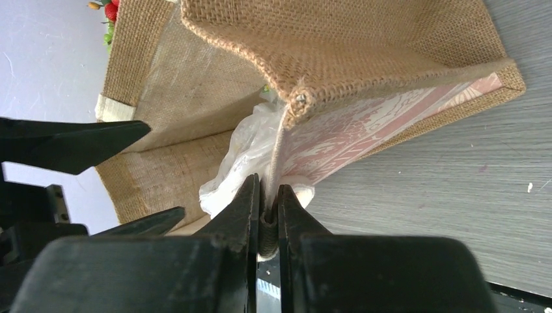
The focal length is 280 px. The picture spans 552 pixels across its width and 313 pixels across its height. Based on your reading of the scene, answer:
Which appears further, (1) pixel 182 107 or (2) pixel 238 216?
(1) pixel 182 107

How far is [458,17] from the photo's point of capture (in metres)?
0.23

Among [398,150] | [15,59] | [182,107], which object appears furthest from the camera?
[15,59]

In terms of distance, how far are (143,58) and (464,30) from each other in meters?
0.26

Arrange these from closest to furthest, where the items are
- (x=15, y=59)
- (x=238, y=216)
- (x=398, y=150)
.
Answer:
(x=238, y=216)
(x=398, y=150)
(x=15, y=59)

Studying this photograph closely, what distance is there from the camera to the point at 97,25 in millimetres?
735

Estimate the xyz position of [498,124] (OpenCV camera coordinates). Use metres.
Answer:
(0.194, -0.029, 0.245)

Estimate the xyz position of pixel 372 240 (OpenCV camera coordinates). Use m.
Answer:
(0.011, 0.010, 0.034)

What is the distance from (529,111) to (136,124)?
0.32 meters

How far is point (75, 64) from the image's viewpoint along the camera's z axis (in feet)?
2.30

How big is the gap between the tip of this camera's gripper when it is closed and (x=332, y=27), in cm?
9.4

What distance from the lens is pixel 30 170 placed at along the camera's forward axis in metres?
0.64

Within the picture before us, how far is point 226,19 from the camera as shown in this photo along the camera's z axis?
0.379 feet

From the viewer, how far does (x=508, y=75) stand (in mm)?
221

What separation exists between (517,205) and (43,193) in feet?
1.28

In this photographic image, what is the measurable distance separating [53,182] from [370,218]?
0.72m

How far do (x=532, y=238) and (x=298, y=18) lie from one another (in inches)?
10.72

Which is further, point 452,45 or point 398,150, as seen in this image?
point 398,150

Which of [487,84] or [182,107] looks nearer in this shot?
[487,84]

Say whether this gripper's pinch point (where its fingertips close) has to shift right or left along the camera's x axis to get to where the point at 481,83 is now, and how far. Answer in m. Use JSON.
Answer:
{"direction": "right", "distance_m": 0.170}

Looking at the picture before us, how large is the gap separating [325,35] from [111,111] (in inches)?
8.09

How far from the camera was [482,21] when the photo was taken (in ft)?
0.75

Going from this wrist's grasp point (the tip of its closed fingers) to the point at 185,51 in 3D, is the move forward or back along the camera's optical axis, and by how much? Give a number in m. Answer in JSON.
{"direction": "forward", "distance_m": 0.072}

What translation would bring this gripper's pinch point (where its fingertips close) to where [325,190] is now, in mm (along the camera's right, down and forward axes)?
(71, 31, 254)

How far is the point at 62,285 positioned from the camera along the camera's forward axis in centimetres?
3.0

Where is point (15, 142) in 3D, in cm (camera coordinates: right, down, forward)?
(-16.5, -0.9, 17.6)

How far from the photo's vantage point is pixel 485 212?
0.865 feet
